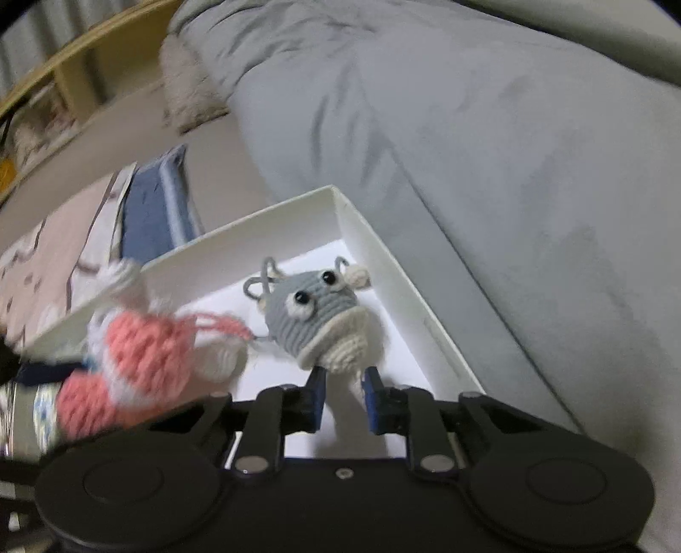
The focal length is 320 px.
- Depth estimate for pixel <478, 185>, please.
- ~131 millimetres.
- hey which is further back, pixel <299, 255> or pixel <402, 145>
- Pixel <299, 255>.
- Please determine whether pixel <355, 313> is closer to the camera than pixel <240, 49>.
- Yep.
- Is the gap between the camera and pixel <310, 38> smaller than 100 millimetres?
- Nope.
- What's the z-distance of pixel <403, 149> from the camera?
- ~171 millimetres.
